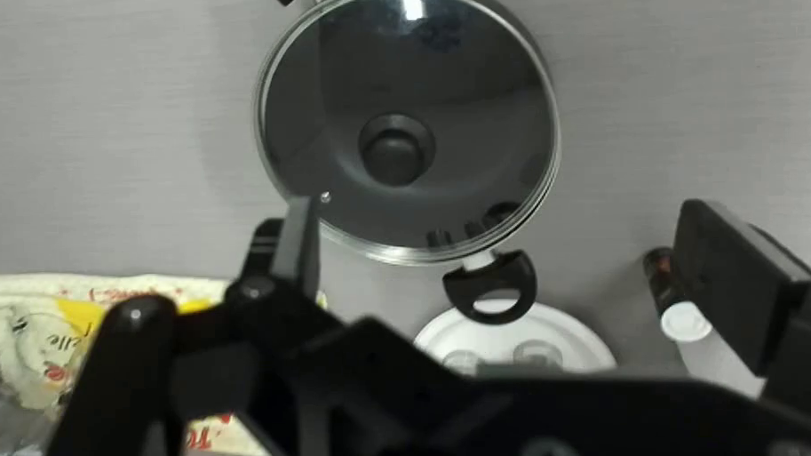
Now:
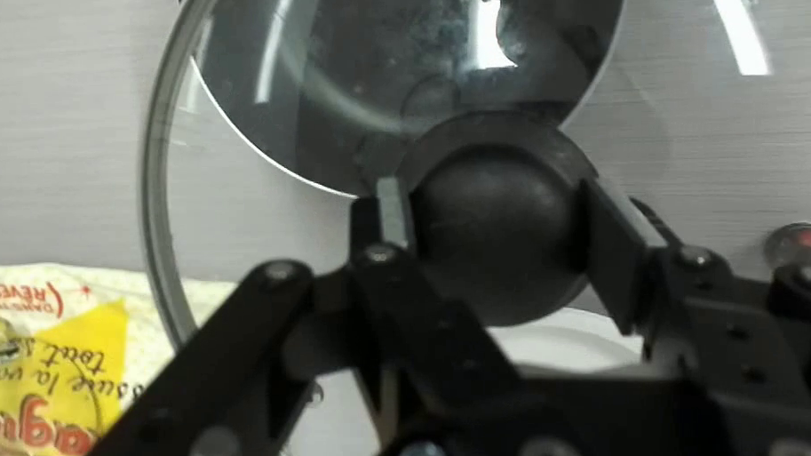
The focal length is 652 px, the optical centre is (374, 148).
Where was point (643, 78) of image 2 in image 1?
[564, 159]
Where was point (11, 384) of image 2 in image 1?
hidden
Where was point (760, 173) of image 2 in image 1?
[639, 217]
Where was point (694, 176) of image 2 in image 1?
[598, 218]
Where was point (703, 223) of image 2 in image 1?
[604, 246]
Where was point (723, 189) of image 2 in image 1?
[616, 227]
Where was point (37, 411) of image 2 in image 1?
hidden
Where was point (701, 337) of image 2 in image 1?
on the gripper
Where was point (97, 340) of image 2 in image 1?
hidden
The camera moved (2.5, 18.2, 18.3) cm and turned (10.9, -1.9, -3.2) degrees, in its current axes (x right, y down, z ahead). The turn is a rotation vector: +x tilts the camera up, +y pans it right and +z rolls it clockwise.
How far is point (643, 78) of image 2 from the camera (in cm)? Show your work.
In image 1: (564, 159)
Lens distortion: small
Corrected for the turn = (564, 159) rotated by (-10.9, 1.9, 3.2) degrees = (588, 297)
Disparity in y = 297 - 78 = 219 px
Pixels from centre = 297 - 148 = 149 px
Depth = (focal length · move down - pixels from centre · move ahead) / disparity = (652 · 18.2 - 149 · 18.3) / 219 = (11866.4 - 2726.7) / 219 = 9139.7 / 219 = 41.7 cm
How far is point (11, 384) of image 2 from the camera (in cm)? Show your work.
In image 1: hidden, so can't triangulate
Estimated depth ≈ 58.9 cm
